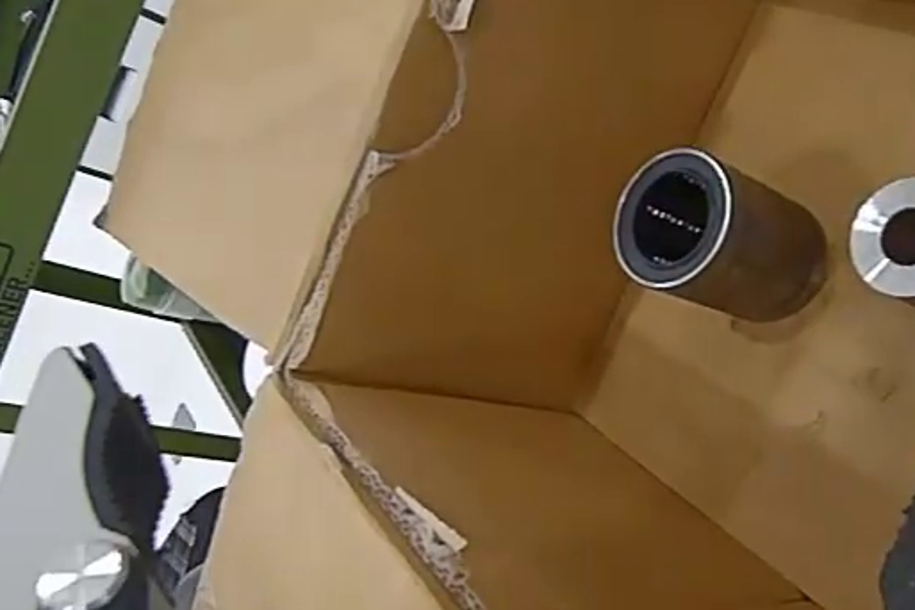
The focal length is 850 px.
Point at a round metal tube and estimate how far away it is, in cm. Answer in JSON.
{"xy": [733, 254], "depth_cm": 28.4}
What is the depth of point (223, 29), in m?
0.328
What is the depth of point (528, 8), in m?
0.305
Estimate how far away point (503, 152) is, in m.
0.324
